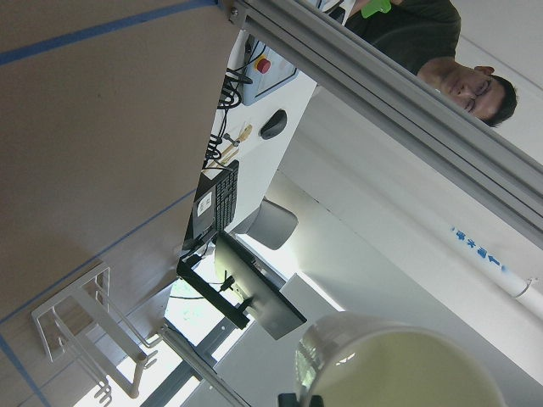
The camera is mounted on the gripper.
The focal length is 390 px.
Input: Report the depth value at the surface at column 523, row 353. I need it in feet. A rough figure will do.
Output: 7 ft
Input: Report the depth value at the surface at column 498, row 335. I need it in feet. A rough figure will do.
Output: 7 ft
Input: Report the depth value at the surface at column 390, row 206. I need it in feet. A rough figure will do.
Output: 8 ft
Input: Report the depth value at the surface at column 175, row 131. I need it in feet. A rough figure will do.
Output: 2 ft
Input: Report the depth value at the surface at column 198, row 280. I need it in feet. A rough figure will do.
Output: 4 ft
Input: Report the depth value at the surface at column 485, row 303. I need it in feet. A rough figure will do.
Output: 7 ft
Input: More than 0.6 ft between the camera and the surface at column 320, row 47?
Output: Yes
